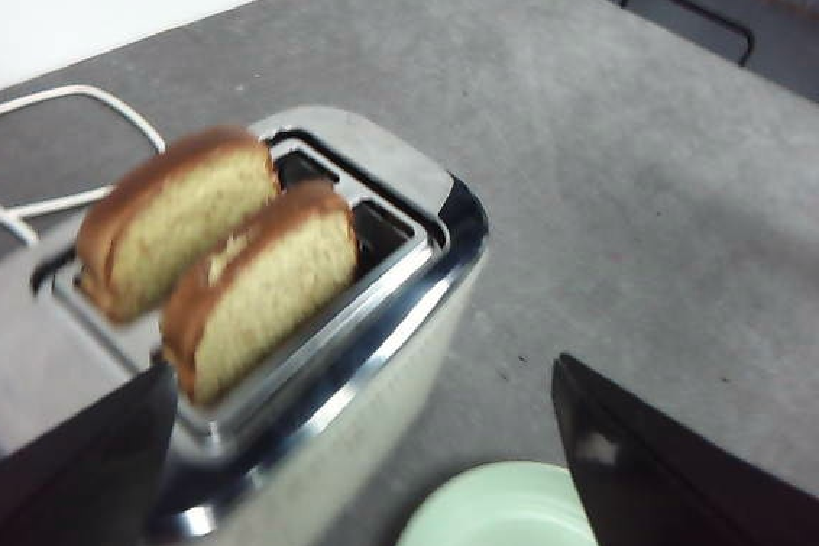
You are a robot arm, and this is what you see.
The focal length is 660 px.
> How far ahead, along the approach direction, is the plate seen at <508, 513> from the gripper fingers, in metres? Digits only.
0.222
> the bread seen at <184, 199> less than 0.09 m from the end effector fingertips
Reply YES or NO.
NO.
> Which direction, up or down in its own view, must the hand go to point right at the plate?
down
> Looking at this frame, should the TCP go left to align with the plate? Reply YES or NO.
NO.
